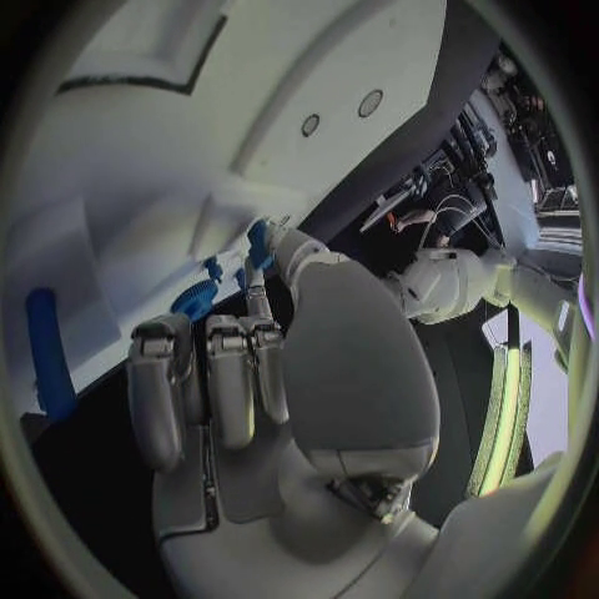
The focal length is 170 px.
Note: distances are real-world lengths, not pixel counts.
The vector from point <283, 124> to point <313, 194> has a length of 4.4 inches.
Between point <313, 194> and point <241, 136>, the one that comes first in depth is point <241, 136>.
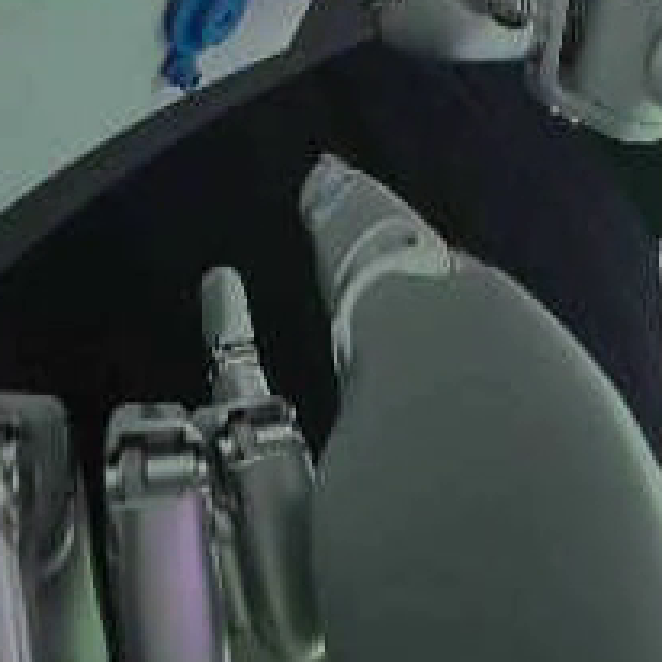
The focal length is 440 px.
The vector from point <657, 165> to point <43, 143> has a length of 110.0 inches.
Between point <49, 8> and point <123, 20>, the one that comes first in depth is point <49, 8>.
